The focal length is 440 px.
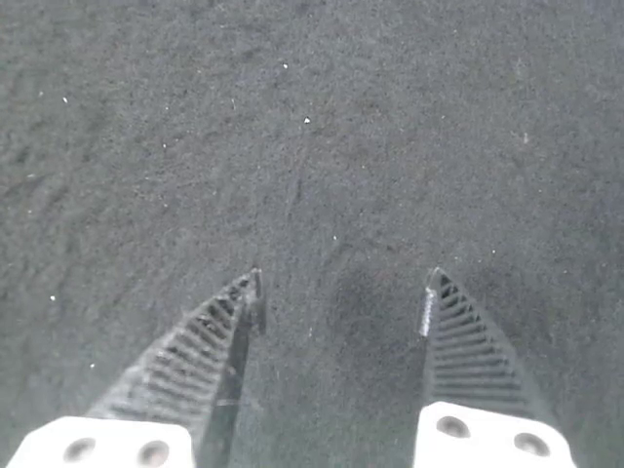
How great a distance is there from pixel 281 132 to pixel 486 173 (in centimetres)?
8.0

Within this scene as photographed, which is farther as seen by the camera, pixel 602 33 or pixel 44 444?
pixel 602 33

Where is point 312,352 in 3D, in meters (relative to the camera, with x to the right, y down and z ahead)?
(0.002, 0.045, 0.162)

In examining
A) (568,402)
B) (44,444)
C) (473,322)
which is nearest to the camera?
(44,444)

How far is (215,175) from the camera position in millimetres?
169

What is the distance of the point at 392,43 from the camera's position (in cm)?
17.4

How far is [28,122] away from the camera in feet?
0.562

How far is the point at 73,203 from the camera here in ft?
0.552

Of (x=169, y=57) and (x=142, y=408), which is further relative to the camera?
(x=169, y=57)

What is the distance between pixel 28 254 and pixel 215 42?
10.8 centimetres

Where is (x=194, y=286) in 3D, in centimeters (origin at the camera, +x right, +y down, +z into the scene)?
(-4.2, 2.2, 16.5)

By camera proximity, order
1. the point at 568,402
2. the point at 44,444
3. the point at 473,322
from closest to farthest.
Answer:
the point at 44,444
the point at 473,322
the point at 568,402

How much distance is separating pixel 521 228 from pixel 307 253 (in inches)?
3.16

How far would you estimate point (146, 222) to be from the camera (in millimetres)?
167

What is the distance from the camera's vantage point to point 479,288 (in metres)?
0.164

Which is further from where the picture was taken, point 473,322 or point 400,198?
point 400,198

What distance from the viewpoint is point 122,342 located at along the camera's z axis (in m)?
0.163

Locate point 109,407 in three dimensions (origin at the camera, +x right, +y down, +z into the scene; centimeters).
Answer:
(-3.6, 3.3, 8.1)

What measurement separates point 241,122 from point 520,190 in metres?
0.109

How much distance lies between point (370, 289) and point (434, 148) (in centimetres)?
5.9

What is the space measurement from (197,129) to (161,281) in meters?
0.059

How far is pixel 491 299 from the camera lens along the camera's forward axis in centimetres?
16.3

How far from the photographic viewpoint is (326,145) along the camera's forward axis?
0.170 m
